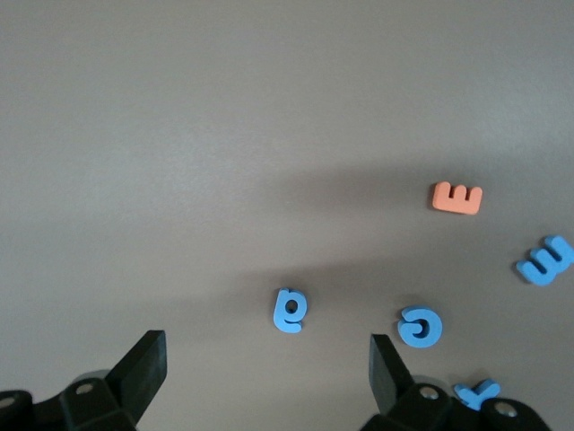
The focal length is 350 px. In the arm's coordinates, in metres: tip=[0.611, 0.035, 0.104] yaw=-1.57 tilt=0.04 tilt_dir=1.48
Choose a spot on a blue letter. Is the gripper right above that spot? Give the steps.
Blue letter: at (288, 319)
Going straight down, the gripper lands at: (281, 289)
Error right in the picture ≈ 0.005 m
Error up in the picture ≈ -0.024 m
Picture right, in the arm's axes = (cos(yaw), sin(yaw)) = (cos(-1.57), sin(-1.57)) = (0.001, -1.000)
Picture up, in the arm's axes = (-sin(yaw), cos(yaw)) = (1.000, 0.001)
Move = error right × picture right + error up × picture up = 0.005 × (0.001, -1.000) + (-0.024) × (1.000, 0.001) = (-0.024, -0.005) m
New position = tip + move = (0.611, 0.035) + (-0.024, -0.005) = (0.587, 0.030) m
Distance to move = √((-0.024)² + (-0.005)²) = 0.025 m
Lined up (within 0.02 m)? 0.025 ≥ 0.02, so no
